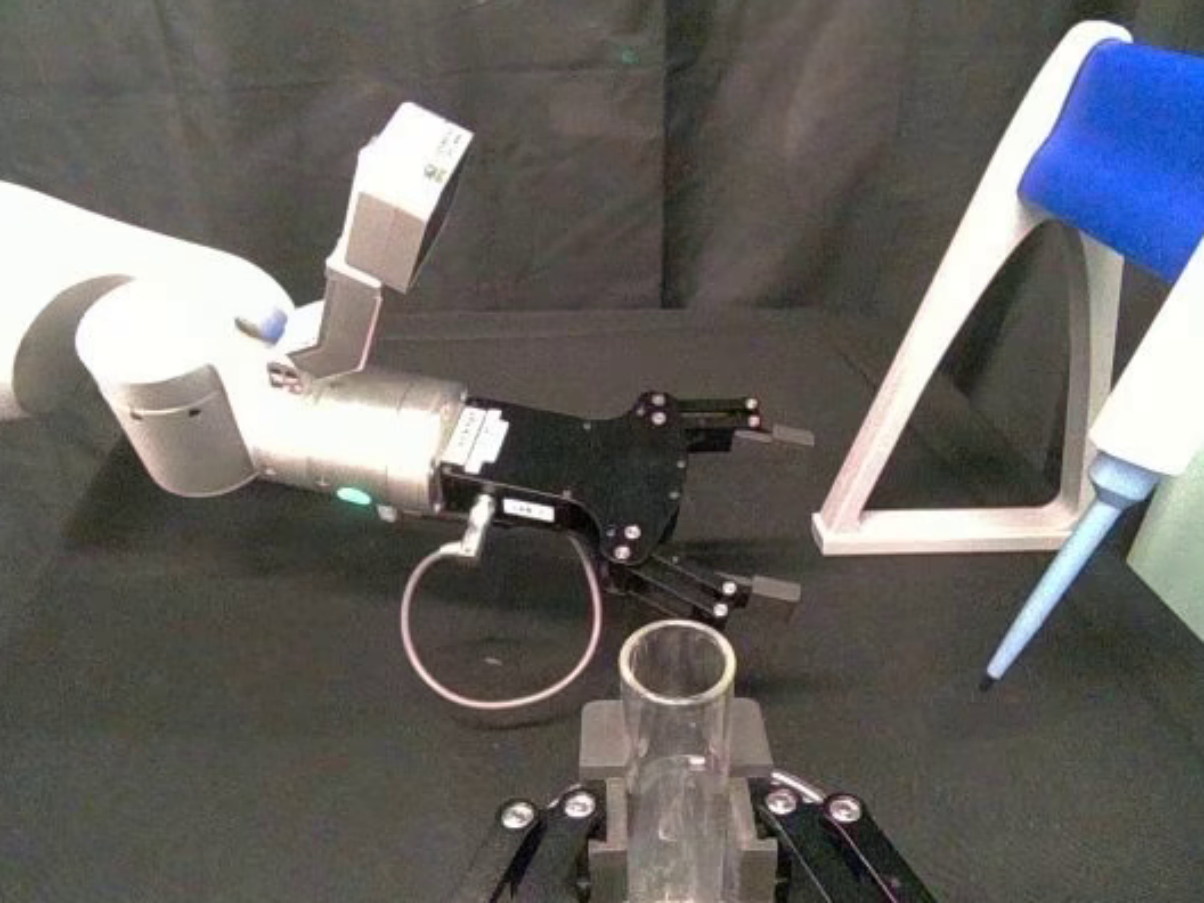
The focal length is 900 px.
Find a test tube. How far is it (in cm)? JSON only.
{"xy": [678, 664], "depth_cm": 14.7}
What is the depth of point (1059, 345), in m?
0.861
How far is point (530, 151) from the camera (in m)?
0.723
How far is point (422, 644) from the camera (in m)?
0.435
